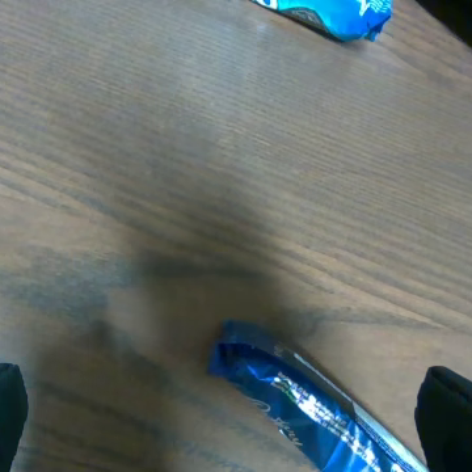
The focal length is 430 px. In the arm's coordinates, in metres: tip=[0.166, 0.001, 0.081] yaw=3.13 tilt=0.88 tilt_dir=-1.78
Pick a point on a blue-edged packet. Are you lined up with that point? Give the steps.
Blue-edged packet: at (321, 420)
Going straight down, the gripper lands at: (160, 400)
Gap right in the image ≈ 0.063 m
Gap up in the image ≈ -0.006 m
Image right, in the arm's axes = (cos(yaw), sin(yaw)) = (cos(3.13), sin(3.13)) = (-1.000, 0.012)
Image up, in the arm's axes = (-sin(yaw), cos(yaw)) = (-0.012, -1.000)
Move = gap right × image right + gap up × image up = 0.063 × (-1.000, 0.012) + (-0.006) × (-0.012, -1.000) = (-0.063, 0.007) m
Target = tip + move = (0.166, 0.001) + (-0.063, 0.007) = (0.103, 0.008) m
Length of the move = √((-0.063)² + 0.007²) = 0.063 m
Lined up (within 0.02 m)? 0.063 ≥ 0.02, so no
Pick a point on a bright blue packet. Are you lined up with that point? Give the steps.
Bright blue packet: at (350, 19)
Going straight down, the gripper lands at: (160, 400)
Gap right in the image ≈ 0.103 m
Gap up in the image ≈ 0.230 m
Image right, in the arm's axes = (cos(yaw), sin(yaw)) = (cos(3.13), sin(3.13)) = (-1.000, 0.012)
Image up, in the arm's axes = (-sin(yaw), cos(yaw)) = (-0.012, -1.000)
Move = gap right × image right + gap up × image up = 0.103 × (-1.000, 0.012) + 0.230 × (-0.012, -1.000) = (-0.106, -0.229) m
Target = tip + move = (0.166, 0.001) + (-0.106, -0.229) = (0.060, -0.228) m
Length of the move = √((-0.106)² + (-0.229)²) = 0.252 m
Lined up (within 0.02 m)? 0.252 ≥ 0.02, so no
